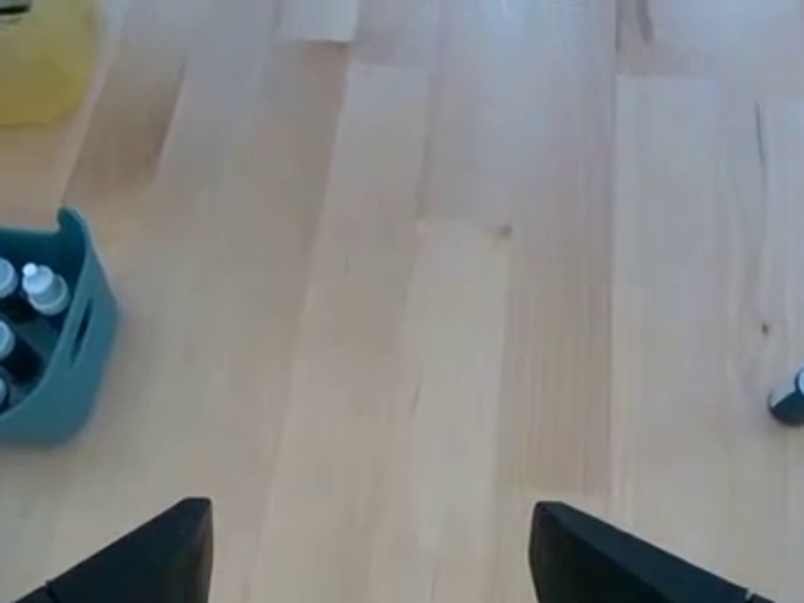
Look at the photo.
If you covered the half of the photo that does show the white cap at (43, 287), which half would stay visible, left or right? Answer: Right.
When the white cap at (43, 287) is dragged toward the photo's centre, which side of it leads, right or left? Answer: Right.
